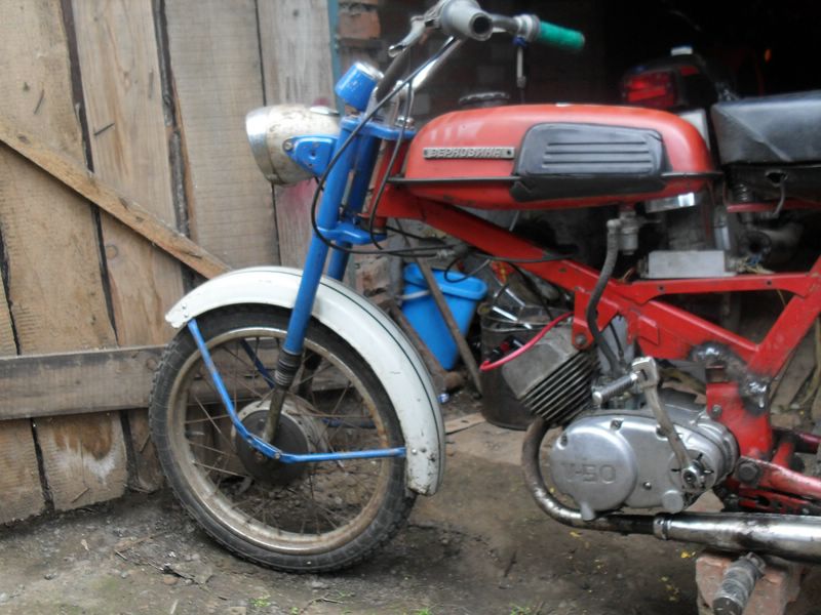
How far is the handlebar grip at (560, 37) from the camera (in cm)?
165.3
